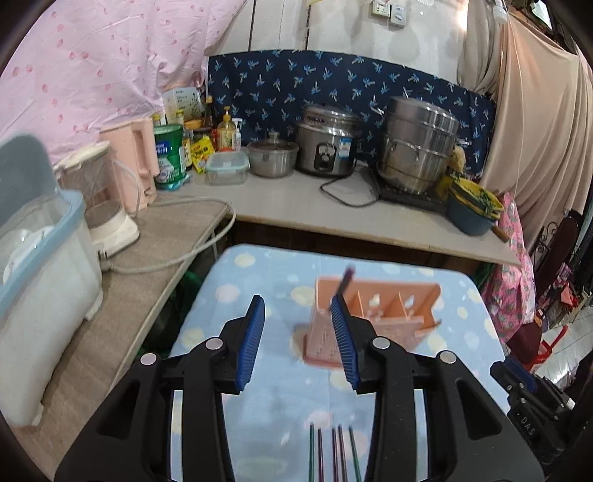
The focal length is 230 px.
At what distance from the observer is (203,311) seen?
0.383m

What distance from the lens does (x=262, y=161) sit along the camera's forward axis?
752 mm

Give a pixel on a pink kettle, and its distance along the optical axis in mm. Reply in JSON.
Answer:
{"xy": [135, 163], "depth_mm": 444}

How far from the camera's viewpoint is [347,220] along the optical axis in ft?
2.031

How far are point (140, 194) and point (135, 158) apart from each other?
0.101 meters

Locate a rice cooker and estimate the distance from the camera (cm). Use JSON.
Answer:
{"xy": [326, 147], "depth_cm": 74.5}

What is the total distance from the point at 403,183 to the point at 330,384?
2.188 feet

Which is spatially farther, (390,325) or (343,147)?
(343,147)

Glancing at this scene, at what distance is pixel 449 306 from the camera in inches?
16.91

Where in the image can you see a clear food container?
(227, 169)

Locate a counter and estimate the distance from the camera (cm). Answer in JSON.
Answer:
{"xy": [297, 204], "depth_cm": 65.9}

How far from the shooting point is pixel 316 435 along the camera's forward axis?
0.230 meters

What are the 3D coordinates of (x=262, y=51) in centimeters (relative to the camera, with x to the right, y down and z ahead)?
(-15.6, -85.4, 75.9)

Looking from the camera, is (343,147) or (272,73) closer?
(343,147)

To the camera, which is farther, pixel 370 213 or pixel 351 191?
pixel 351 191

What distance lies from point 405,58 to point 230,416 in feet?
4.617

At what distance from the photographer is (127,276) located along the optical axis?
33.7 centimetres

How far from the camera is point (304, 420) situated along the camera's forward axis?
249 mm

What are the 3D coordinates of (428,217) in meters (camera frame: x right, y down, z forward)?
(0.463, -0.081, 0.706)

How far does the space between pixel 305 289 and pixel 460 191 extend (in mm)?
626

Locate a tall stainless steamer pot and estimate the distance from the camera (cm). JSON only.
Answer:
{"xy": [419, 145], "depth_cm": 60.7}

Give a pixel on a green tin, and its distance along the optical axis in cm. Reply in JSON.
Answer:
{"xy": [169, 156], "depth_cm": 59.7}

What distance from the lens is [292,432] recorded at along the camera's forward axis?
0.764 ft
